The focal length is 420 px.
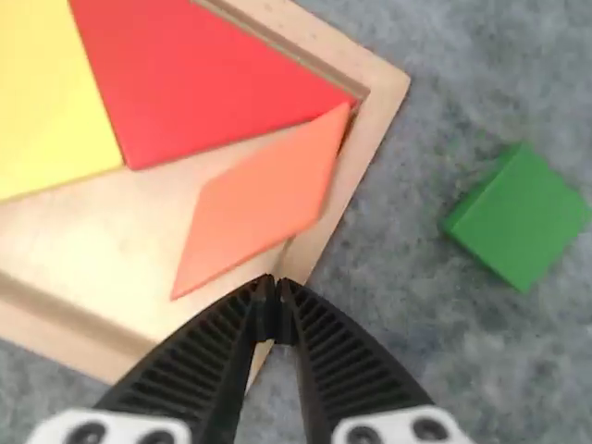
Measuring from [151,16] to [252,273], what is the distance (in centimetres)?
8.1

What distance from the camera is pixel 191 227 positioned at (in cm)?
12.8

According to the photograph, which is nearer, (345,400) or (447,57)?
(345,400)

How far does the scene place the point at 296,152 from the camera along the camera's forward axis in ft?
0.40

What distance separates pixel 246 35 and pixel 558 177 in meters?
0.11

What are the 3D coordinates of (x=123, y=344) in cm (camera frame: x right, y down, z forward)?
(-5.5, 3.7, 12.6)

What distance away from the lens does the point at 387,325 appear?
14.3 cm

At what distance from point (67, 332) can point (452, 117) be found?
138mm

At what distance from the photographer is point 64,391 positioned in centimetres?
13.1

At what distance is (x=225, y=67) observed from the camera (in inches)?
4.82

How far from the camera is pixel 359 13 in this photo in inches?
5.25

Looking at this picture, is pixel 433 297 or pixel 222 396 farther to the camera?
pixel 433 297

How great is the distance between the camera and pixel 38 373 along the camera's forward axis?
0.13 meters

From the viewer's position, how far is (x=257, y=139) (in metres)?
0.13

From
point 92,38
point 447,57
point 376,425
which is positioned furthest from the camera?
point 447,57

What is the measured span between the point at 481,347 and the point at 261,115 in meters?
0.11

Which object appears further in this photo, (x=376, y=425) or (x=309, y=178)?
(x=309, y=178)

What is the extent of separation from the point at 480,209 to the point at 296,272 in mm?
63

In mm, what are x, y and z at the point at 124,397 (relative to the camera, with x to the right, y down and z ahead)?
(-34, 33, 79)

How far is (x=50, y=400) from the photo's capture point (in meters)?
0.13

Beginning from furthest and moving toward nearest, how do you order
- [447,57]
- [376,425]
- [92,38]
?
1. [447,57]
2. [92,38]
3. [376,425]

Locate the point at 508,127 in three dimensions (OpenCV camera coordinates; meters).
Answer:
(0.070, -0.033, 0.143)

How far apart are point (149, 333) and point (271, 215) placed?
0.179ft
